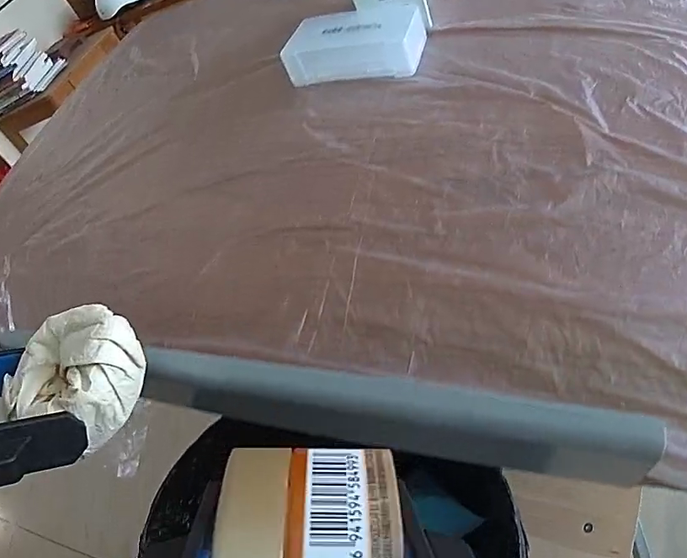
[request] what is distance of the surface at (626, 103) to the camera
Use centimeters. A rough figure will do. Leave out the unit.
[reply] 22
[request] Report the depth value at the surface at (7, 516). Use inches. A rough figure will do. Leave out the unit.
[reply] 45
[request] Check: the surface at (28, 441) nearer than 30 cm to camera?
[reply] yes
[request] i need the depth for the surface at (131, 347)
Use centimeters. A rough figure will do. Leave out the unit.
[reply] 17
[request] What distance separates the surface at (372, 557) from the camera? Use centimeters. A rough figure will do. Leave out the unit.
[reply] 9
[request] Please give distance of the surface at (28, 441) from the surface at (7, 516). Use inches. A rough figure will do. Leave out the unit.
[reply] 58
